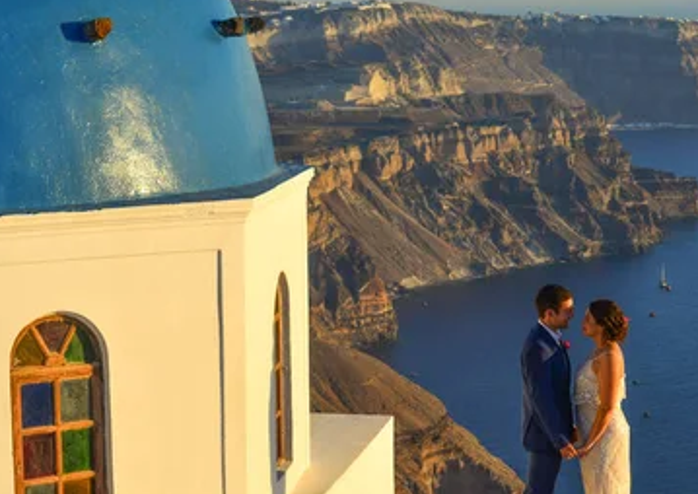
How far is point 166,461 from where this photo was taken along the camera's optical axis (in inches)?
367

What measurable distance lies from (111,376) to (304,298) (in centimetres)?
205

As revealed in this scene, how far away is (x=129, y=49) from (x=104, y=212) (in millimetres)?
1037

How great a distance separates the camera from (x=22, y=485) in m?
8.97

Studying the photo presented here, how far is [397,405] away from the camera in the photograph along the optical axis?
47.9 m

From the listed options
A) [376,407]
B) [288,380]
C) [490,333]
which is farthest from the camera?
[490,333]

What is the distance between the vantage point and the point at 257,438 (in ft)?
31.8

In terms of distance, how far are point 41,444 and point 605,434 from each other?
3.06m

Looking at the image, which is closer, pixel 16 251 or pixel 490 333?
pixel 16 251

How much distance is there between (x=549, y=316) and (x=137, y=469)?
2.43 m

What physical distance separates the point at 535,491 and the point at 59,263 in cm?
293

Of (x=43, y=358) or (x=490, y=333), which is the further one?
(x=490, y=333)

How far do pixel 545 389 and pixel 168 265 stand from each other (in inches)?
85.7

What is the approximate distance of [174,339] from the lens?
9.27 m

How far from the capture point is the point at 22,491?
8.98m

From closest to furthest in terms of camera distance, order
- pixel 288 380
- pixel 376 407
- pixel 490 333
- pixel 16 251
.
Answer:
pixel 16 251 < pixel 288 380 < pixel 376 407 < pixel 490 333

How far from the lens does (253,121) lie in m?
10.3

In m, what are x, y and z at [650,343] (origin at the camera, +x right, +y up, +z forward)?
(11.89, -3.80, 65.54)

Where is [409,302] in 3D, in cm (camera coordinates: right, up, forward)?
(286, -263, 7904)

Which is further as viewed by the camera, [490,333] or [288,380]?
[490,333]

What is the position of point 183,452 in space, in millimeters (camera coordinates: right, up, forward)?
(-927, -1151, 9365)

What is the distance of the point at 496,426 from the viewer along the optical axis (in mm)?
53204

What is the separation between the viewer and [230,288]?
934cm
